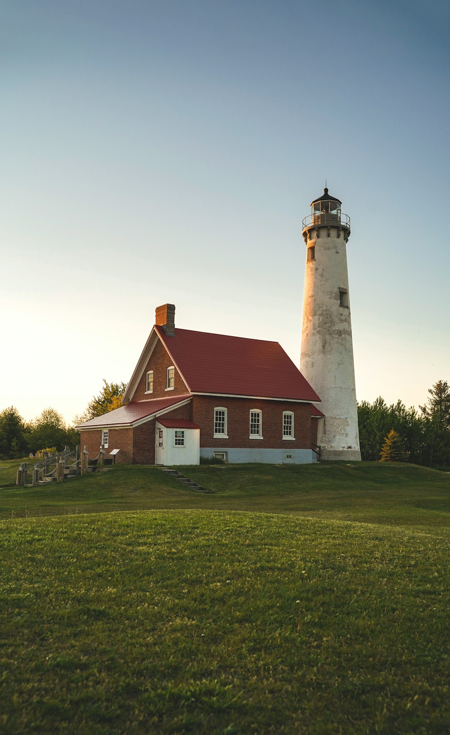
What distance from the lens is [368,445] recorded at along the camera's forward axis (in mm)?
62781

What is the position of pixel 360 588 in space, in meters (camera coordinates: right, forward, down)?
(1.88, 7.65, 3.07)

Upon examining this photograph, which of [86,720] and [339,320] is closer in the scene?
[86,720]

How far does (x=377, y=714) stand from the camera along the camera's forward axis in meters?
4.68

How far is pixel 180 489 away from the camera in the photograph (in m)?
26.0

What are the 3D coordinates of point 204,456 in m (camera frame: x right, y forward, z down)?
(-1.28, 34.88, 5.63)

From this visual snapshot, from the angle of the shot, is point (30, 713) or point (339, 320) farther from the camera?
point (339, 320)

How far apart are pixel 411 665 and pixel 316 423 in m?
37.4

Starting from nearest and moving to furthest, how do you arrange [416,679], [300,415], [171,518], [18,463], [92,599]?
[416,679] < [92,599] < [171,518] < [300,415] < [18,463]

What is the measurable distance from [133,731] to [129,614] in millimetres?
2241

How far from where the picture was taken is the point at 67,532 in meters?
10.5

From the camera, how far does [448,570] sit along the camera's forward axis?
28.6ft

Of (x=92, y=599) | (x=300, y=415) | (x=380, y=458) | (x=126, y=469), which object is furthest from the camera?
(x=380, y=458)

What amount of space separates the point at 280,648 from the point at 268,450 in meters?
32.2

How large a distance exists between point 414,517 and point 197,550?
9.77 metres

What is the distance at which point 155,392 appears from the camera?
1551 inches

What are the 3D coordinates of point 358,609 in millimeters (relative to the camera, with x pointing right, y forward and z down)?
(1681, 6934, 3045)

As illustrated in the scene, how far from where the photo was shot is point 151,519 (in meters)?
12.1

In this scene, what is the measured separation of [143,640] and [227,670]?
1024 mm

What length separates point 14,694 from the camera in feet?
15.4

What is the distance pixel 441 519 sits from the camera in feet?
53.8

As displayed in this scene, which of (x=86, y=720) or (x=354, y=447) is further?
(x=354, y=447)

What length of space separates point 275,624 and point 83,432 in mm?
35597
